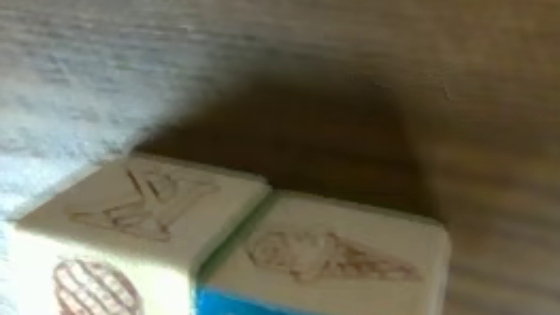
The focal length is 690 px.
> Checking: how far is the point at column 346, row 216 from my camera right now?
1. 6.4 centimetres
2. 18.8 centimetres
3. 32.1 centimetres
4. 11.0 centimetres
4
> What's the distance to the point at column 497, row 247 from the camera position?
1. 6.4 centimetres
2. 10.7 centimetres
2
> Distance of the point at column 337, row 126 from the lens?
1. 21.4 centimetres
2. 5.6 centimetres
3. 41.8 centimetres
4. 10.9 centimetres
4
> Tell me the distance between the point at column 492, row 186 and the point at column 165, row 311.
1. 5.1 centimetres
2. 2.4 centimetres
1
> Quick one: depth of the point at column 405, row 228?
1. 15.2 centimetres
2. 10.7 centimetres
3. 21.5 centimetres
2
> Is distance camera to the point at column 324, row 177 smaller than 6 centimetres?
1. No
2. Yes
1
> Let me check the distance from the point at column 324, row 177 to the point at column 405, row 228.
1.6 centimetres
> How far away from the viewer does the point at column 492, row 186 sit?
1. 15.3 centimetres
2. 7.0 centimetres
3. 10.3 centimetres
3
